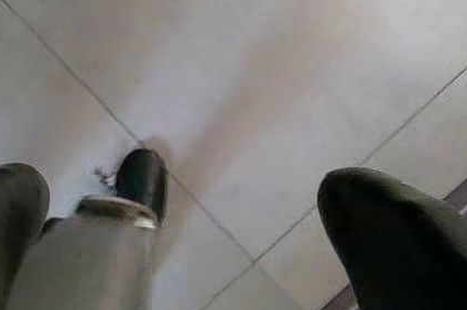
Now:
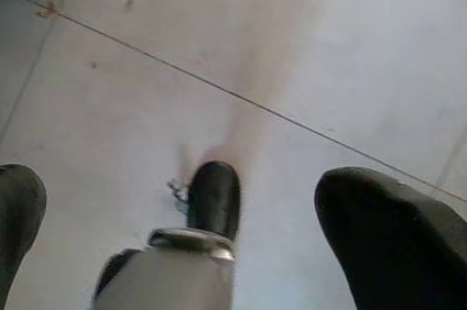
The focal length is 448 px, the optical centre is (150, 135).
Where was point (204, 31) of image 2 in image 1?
[102, 42]
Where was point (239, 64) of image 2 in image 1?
[122, 84]
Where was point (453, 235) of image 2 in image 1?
on the gripper
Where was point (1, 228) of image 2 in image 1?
on the gripper
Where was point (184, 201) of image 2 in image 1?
hidden
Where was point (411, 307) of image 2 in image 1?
on the gripper
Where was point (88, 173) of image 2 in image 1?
out of view
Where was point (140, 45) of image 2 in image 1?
[42, 33]
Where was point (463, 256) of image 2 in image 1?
on the gripper
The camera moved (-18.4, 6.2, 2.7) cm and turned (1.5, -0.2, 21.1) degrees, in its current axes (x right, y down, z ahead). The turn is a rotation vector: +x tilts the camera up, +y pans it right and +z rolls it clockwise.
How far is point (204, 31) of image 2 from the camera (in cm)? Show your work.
In image 1: (102, 42)
Lens distortion: small
Corrected for the turn = (102, 42) rotated by (-1.5, 0.2, -21.1) degrees = (76, 77)
Shift in x = 76 − 204 = -128 px
Pixels from centre = 76 − 150 = -74 px
Depth = (focal length × move right − pixels from centre × move ahead) / shift = (448 × (-18.4) − (-74) × 2.7) / (-128) = (-8243.2 − (-199.8)) / (-128) = -8043.4 / (-128) = 62.8 cm
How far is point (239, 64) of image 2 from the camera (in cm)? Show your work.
In image 1: (122, 84)
Lens distortion: small
Corrected for the turn = (122, 84) rotated by (-1.5, 0.2, -21.1) degrees = (109, 109)
Shift in x = 109 − 239 = -130 px
Pixels from centre = 109 − 150 = -41 px
Depth = (focal length × move right − pixels from centre × move ahead) / shift = (448 × (-18.4) − (-41) × 2.7) / (-130) = (-8243.2 − (-110.7)) / (-130) = -8132.5 / (-130) = 62.6 cm
